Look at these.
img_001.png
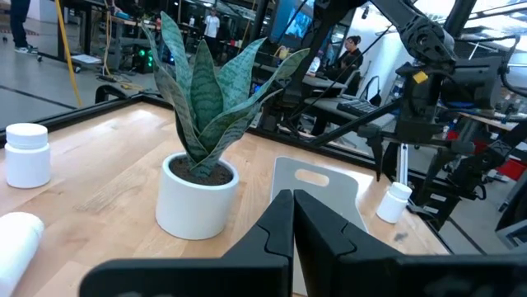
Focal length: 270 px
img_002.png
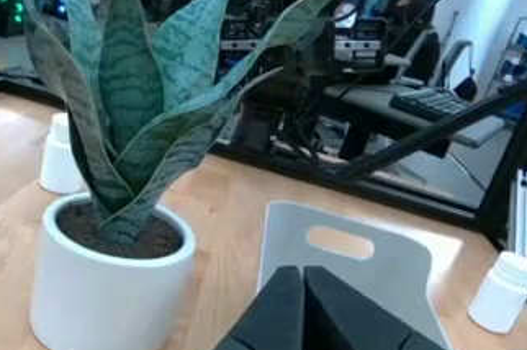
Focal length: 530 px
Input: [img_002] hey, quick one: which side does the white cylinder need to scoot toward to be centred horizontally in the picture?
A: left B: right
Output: A
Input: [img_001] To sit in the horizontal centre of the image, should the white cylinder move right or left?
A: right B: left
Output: B
